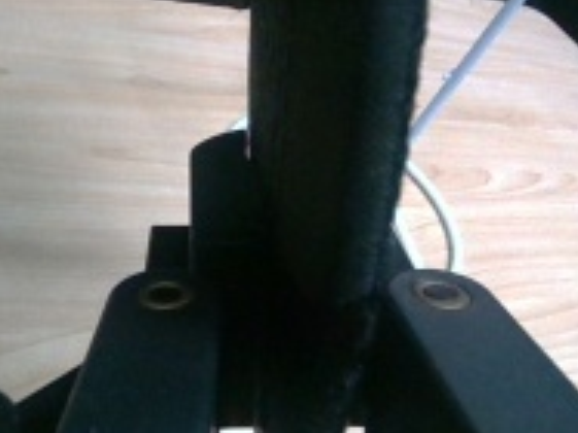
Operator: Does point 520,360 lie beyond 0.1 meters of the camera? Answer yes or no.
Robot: no
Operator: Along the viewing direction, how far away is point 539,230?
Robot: 42 centimeters
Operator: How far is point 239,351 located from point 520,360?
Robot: 3 centimeters
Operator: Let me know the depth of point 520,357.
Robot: 7 centimeters
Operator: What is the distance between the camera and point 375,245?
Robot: 6 centimeters
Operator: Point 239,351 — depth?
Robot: 8 centimeters
